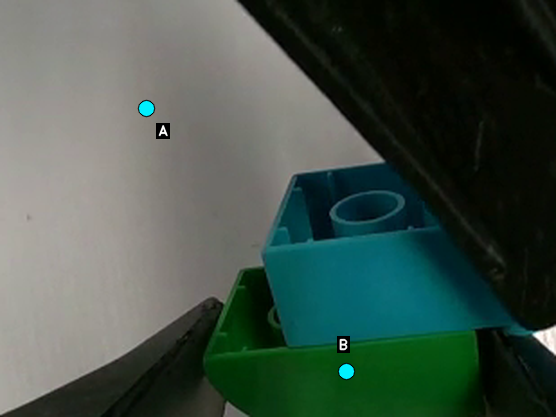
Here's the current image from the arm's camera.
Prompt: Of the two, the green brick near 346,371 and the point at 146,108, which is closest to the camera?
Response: The green brick near 346,371

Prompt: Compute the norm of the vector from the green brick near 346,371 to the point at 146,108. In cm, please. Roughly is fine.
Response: 25 cm

